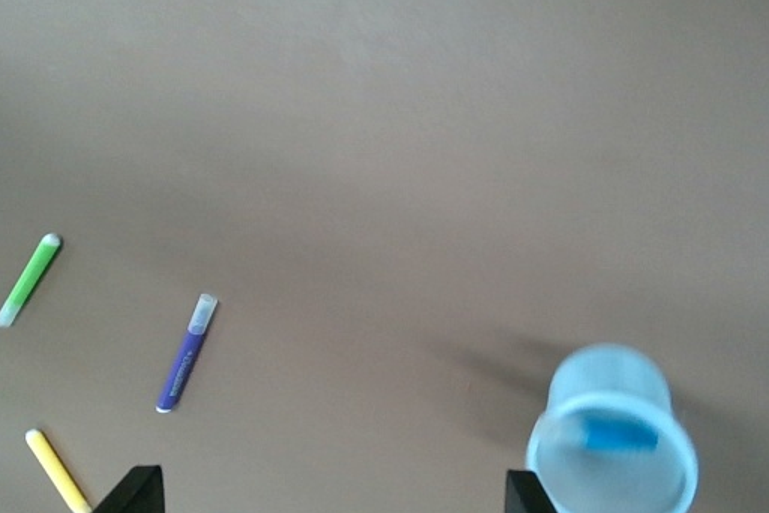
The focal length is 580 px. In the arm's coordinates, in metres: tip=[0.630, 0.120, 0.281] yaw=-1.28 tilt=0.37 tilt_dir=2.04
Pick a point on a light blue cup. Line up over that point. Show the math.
Light blue cup: at (612, 458)
Where the gripper would land: (498, 287)
Error right in the picture ≈ 0.085 m
Error up in the picture ≈ -0.116 m
Picture right, in the arm's axes = (cos(yaw), sin(yaw)) = (cos(-1.28), sin(-1.28)) = (0.287, -0.958)
Picture up, in the arm's axes = (-sin(yaw), cos(yaw)) = (0.958, 0.287)
Move = error right × picture right + error up × picture up = 0.085 × (0.287, -0.958) + (-0.116) × (0.958, 0.287) = (-0.087, -0.115) m
Target = tip + move = (0.630, 0.120) + (-0.087, -0.115) = (0.543, 0.005) m
Distance to move = √((-0.087)² + (-0.115)²) = 0.144 m
Lined up to begin with (within 0.02 m)? 0.144 ≥ 0.02, so no
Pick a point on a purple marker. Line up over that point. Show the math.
Purple marker: at (203, 314)
Where the gripper would land: (498, 287)
Error right in the picture ≈ -0.257 m
Error up in the picture ≈ -0.040 m
Picture right, in the arm's axes = (cos(yaw), sin(yaw)) = (cos(-1.28), sin(-1.28)) = (0.287, -0.958)
Picture up, in the arm's axes = (-sin(yaw), cos(yaw)) = (0.958, 0.287)
Move = error right × picture right + error up × picture up = -0.257 × (0.287, -0.958) + (-0.040) × (0.958, 0.287) = (-0.112, 0.235) m
Target = tip + move = (0.630, 0.120) + (-0.112, 0.235) = (0.518, 0.355) m
Distance to move = √((-0.112)² + 0.235²) = 0.260 m
Lined up to begin with (within 0.02 m)? 0.260 ≥ 0.02, so no
